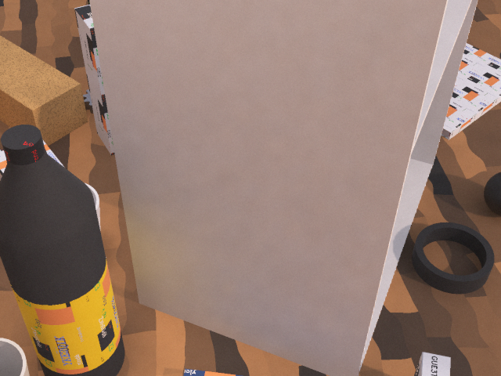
Of the bottle at column 56, row 261 and the roll of tape at column 445, row 278, the one farther from the camera is the roll of tape.
The true width of the roll of tape at column 445, row 278 is 0.092 m.
